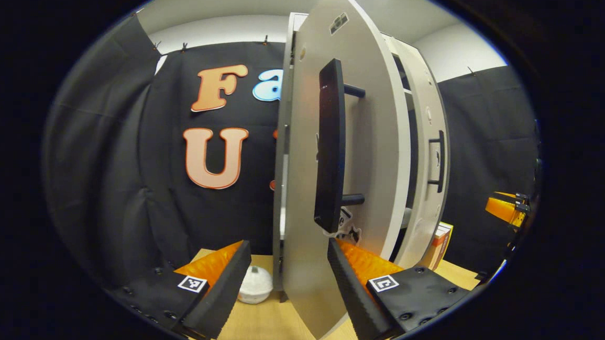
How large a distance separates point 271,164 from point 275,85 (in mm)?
450

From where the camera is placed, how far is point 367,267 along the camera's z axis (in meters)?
0.090

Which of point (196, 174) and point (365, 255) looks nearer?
point (365, 255)

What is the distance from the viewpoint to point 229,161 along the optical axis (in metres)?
0.699

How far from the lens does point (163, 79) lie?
52.4cm

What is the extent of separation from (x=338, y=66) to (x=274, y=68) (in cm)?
82.0

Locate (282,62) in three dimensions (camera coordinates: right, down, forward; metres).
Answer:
(-0.101, -0.681, 0.750)

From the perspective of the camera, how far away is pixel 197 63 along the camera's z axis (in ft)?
1.991

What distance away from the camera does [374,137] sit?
0.428 ft

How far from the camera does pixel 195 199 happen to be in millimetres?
672

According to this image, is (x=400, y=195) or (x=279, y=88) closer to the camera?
(x=400, y=195)

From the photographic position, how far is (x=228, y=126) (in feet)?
2.249

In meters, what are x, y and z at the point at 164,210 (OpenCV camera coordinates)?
(-0.661, 0.229, 0.588)

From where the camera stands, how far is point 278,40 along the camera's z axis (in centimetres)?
73.2

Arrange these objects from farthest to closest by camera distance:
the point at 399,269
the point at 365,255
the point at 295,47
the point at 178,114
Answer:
1. the point at 178,114
2. the point at 295,47
3. the point at 365,255
4. the point at 399,269

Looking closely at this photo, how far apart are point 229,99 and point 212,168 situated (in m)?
0.381

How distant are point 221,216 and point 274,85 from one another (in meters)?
0.776

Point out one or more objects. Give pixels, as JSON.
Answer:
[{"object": "wooden floor", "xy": [263, 326]}]
